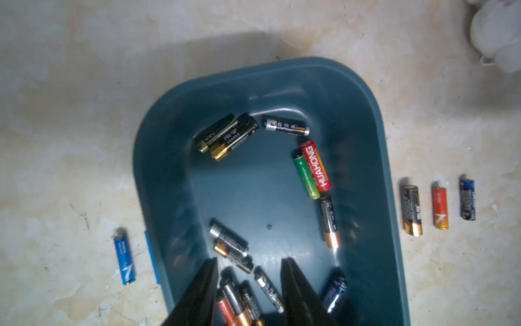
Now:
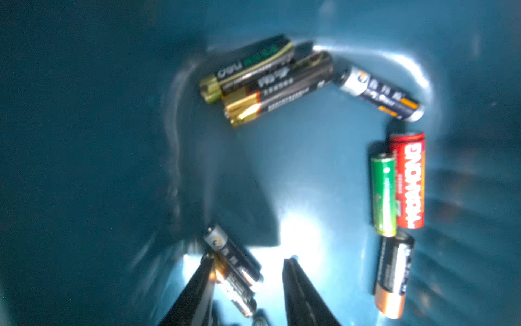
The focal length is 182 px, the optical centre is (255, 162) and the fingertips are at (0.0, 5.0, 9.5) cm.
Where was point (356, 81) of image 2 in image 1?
[270, 125]
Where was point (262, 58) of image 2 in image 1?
[223, 127]
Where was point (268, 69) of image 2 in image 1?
[227, 131]
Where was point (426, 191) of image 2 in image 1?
[326, 168]
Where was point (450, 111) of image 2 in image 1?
[321, 127]
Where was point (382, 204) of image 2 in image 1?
[306, 181]
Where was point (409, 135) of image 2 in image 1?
[307, 142]
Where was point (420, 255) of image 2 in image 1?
[339, 206]
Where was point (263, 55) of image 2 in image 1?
[223, 126]
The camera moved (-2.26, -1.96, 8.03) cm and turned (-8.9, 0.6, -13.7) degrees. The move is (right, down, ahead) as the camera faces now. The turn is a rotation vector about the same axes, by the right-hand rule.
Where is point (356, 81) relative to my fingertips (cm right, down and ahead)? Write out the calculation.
In image 1: (270, 125)
Lens distortion: small
With the camera's turn undone = (270, 125) rotated by (8.9, -0.6, 13.7) degrees = (281, 99)
Parallax in x = 281 - 356 = -75 px
Pixels from centre = 281 - 255 = 26 px
Depth = (focal length · move right - pixels from centre · move ahead) / parallax = (182 · (-2.26) - 26 · 8.03) / (-75) = (-411.32 - 208.78) / (-75) = -620.1 / (-75) = 8.3 cm
Right of the camera ≈ 4.6 cm
Down from the camera ≈ -3.5 cm
Offset = (right, down, depth) - fingertips = (4.6, -3.5, 8.3) - (0.0, 5.0, 9.5) = (4.6, -8.5, -1.2) cm
If I closed now, would that point be between the fingertips? no
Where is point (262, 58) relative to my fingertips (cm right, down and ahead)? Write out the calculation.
In image 1: (223, 127)
Lens distortion: small
With the camera's turn undone = (223, 127) rotated by (8.9, -0.6, 13.7) degrees = (233, 89)
Parallax in y = 89 - 58 = 31 px
Pixels from centre = 89 - 162 = -73 px
Depth = (focal length · move down - pixels from centre · move ahead) / parallax = (182 · (-1.96) - (-73) · 8.03) / 31 = (-356.72 - (-586.19)) / 31 = 229.47 / 31 = 7.4 cm
Right of the camera ≈ 0.3 cm
Down from the camera ≈ -4.0 cm
Offset = (right, down, depth) - fingertips = (0.3, -4.0, 7.4) - (0.0, 5.0, 9.5) = (0.3, -9.0, -2.1) cm
If I closed now, would that point be between the fingertips? no
